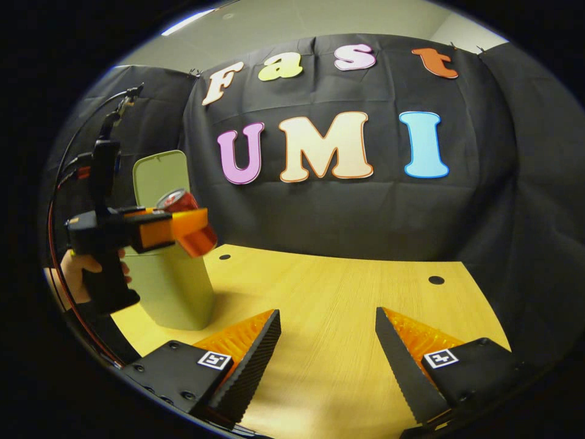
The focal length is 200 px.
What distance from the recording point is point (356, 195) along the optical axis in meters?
0.650

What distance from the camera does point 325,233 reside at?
73.0cm

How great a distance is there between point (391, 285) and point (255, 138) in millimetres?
808

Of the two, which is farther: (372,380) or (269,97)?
(269,97)

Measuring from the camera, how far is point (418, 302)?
371mm

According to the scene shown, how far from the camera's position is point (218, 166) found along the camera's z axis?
0.901m

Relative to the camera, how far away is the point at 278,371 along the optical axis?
245mm

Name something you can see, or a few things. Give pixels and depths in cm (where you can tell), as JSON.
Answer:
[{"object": "garbage bin", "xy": [174, 292], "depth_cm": 30.9}, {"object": "desktop", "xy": [330, 287], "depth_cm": 50.4}, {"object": "raised lid", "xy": [159, 174]}, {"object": "pop can", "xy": [199, 241]}]

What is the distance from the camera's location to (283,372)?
241mm

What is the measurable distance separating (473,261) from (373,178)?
0.531m

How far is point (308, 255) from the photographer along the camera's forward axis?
0.744m

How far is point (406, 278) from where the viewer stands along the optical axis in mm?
489

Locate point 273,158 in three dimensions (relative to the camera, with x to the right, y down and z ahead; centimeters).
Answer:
(-8.2, -27.8, 77.1)

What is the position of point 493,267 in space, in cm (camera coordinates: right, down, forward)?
(77.6, 19.0, 46.0)

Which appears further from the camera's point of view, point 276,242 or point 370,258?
point 276,242

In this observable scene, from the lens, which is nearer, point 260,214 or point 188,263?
point 188,263

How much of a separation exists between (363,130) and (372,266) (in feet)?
1.727

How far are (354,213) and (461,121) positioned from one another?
22.86 inches
